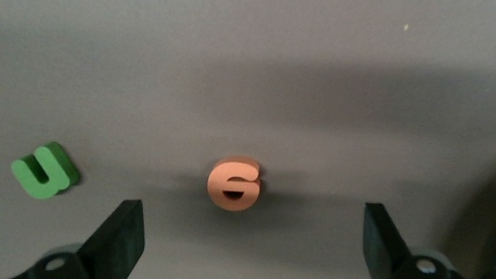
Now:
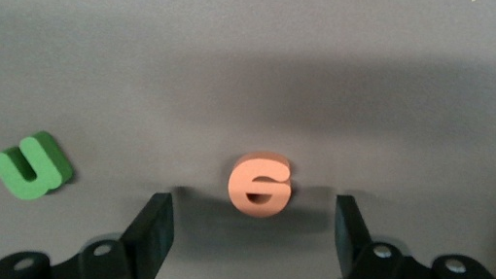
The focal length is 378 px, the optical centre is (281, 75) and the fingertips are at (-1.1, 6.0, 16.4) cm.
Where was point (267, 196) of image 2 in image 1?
[240, 193]
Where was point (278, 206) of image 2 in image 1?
[250, 201]
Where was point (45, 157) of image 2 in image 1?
[55, 164]
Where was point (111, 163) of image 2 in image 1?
[111, 167]
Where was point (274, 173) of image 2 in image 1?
[245, 174]
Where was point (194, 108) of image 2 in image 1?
[181, 118]
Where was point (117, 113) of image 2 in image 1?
[116, 124]
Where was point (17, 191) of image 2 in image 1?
[32, 192]
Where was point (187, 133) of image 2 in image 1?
[175, 140]
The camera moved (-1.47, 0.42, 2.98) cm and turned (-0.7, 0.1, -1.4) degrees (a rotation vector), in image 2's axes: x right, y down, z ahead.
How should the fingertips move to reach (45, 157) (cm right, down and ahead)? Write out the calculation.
Match in image 1: (55, 164)
Lens distortion: small
Corrected for the turn = (55, 164) rotated by (0.7, -0.1, 1.4) degrees = (53, 154)
Shift in x = 53 - 45 = 8 px, too small to triangulate
Depth: about 15.1 cm
Right of the camera: about -9.6 cm
Down from the camera: about 3.3 cm
From the fingertips = (right, down, depth) - fingertips = (-9.6, 3.3, 15.1) - (-1.1, 6.0, 16.4) = (-8.5, -2.7, -1.3) cm
Would the fingertips close on that exact spot? no
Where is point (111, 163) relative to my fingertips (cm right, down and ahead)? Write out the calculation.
Match in image 1: (111, 167)
Lens distortion: small
Corrected for the turn = (111, 167) rotated by (0.7, -0.1, 1.4) degrees = (109, 158)
Shift in y = 158 - 163 = -5 px, too small to triangulate
Depth: about 15.9 cm
Right of the camera = (x - centre x) * depth / focal length = (111 - 281) * 15.9 / 378 = -7.2 cm
Down from the camera = (y - centre y) * depth / focal length = (163 - 75) * 15.9 / 378 = 3.7 cm
From the fingertips = (right, down, depth) - fingertips = (-7.2, 3.7, 15.9) - (-1.1, 6.0, 16.4) = (-6.1, -2.3, -0.5) cm
Would the fingertips close on that exact spot? no
